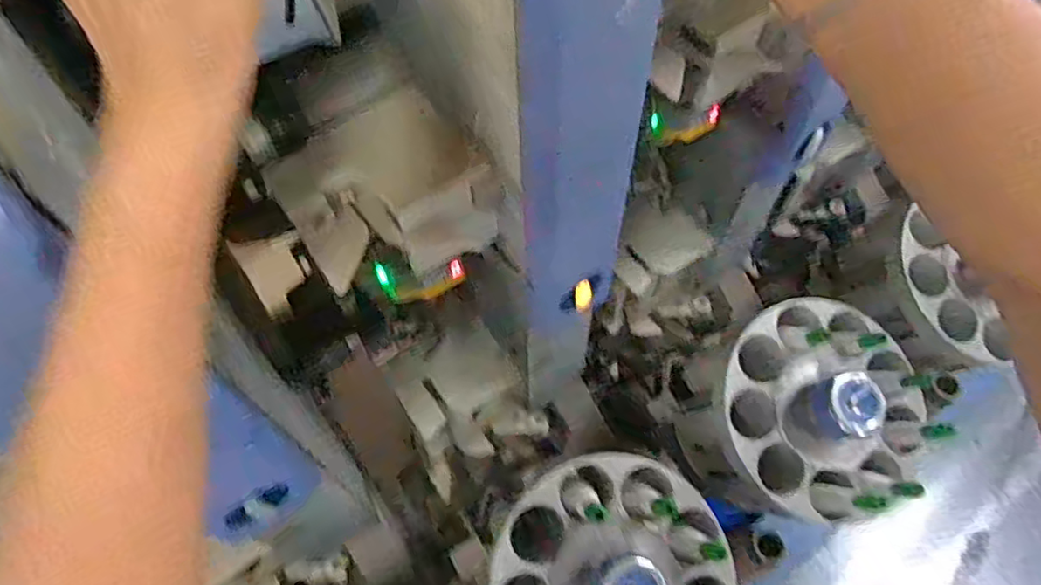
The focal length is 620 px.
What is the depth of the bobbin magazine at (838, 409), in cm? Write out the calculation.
Endpoints: (725, 430), (954, 430)
Physical size: about 25.4 cm
Apparent size = 954 - 725 = 229 px
Distance = focal length * physical size / apparent size = 620 * 25.4 / 229 = 68.8 cm
